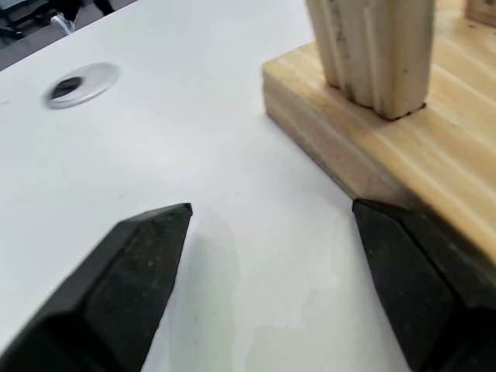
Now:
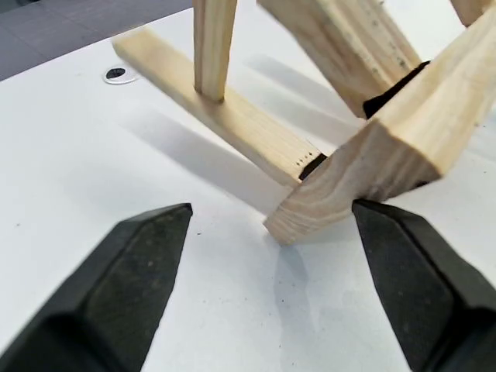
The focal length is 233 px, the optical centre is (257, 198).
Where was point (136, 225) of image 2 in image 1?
on the gripper
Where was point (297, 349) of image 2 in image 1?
out of view
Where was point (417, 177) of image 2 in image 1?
moved
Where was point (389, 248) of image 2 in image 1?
on the gripper
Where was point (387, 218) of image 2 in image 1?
on the gripper
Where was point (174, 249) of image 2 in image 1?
on the gripper
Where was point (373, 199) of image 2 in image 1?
on the gripper
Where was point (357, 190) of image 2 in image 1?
moved
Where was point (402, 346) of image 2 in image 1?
on the gripper
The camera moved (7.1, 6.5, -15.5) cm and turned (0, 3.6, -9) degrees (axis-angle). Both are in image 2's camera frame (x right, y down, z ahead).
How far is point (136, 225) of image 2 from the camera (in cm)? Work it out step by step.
In image 1: it moves with the camera, so can't triangulate
Depth by eye ~ 6.7 cm
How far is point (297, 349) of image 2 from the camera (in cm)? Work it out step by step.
In image 1: out of view, so can't triangulate
Depth by eye ~ 15.3 cm
